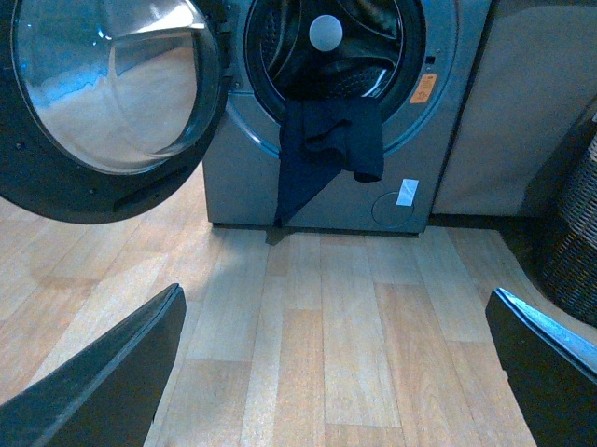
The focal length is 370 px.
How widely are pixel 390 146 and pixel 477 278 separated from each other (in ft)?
1.343

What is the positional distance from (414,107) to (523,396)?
2.911ft

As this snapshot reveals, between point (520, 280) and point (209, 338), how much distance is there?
31.06 inches

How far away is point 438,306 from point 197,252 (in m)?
0.624

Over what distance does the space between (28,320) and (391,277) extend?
0.828 m

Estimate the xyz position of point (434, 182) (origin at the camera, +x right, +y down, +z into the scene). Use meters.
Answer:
(0.367, -0.124, 1.002)

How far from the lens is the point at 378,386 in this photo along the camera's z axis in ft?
2.265

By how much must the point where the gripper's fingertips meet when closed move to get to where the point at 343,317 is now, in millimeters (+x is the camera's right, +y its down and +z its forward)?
(92, 179, 732)

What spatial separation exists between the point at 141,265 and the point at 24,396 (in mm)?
950

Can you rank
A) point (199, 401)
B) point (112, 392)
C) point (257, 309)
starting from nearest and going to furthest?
point (112, 392) < point (199, 401) < point (257, 309)

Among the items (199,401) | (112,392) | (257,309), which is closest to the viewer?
(112,392)

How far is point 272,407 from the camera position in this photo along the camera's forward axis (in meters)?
0.642

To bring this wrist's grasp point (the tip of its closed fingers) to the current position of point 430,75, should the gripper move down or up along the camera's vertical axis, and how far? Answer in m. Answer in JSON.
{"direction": "up", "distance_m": 0.365}

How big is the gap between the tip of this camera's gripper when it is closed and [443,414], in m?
0.668

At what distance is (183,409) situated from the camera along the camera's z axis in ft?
2.062

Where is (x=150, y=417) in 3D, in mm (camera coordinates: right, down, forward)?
(-34, 44, 85)

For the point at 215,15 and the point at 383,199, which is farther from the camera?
the point at 383,199

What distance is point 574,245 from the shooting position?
85.8cm

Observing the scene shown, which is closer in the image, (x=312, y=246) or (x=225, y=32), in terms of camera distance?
(x=225, y=32)

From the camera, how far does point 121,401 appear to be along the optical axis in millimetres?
73

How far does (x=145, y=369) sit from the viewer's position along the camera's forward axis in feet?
0.263

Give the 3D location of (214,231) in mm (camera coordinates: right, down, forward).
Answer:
(-244, 8, 1080)

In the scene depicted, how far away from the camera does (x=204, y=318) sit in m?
0.808

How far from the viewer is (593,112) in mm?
878

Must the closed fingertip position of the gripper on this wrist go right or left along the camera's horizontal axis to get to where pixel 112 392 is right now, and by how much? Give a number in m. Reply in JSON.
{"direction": "left", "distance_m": 0.045}

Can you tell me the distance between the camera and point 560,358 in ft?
0.249

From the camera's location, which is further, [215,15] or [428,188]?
[428,188]
